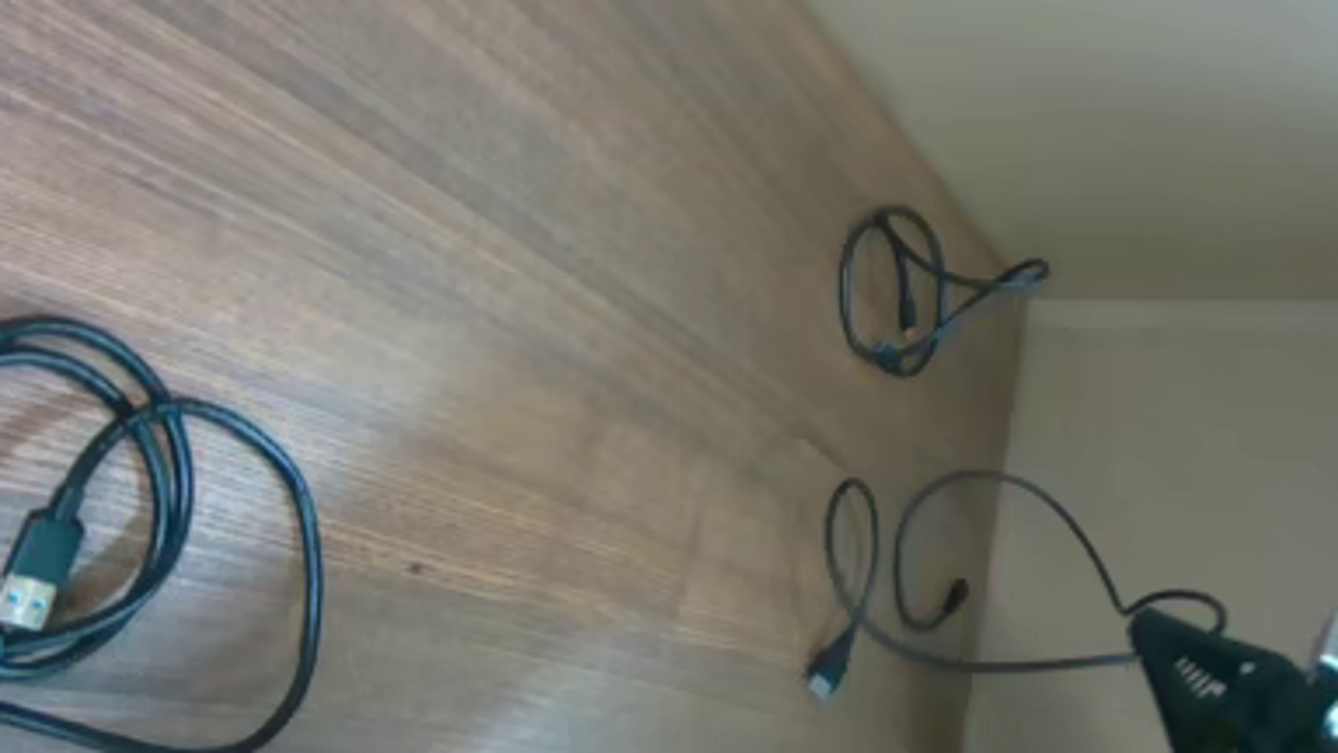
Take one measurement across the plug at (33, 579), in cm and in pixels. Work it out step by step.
True size: about 3.1 cm
Edges: (15, 627), (59, 517)
Size in the image = sqrt((59 - 15)^2 + (627 - 517)^2) = 118 px
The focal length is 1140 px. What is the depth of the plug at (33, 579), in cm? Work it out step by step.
Distance = focal length * true size / size in the image = 1140 * 3.1 / 118 = 29.9 cm
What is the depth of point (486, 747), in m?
0.495
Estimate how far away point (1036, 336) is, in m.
1.052
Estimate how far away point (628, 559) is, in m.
0.575
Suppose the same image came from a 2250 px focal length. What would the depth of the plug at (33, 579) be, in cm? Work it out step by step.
Distance = focal length * true size / size in the image = 2250 * 3.1 / 118 = 59.1 cm
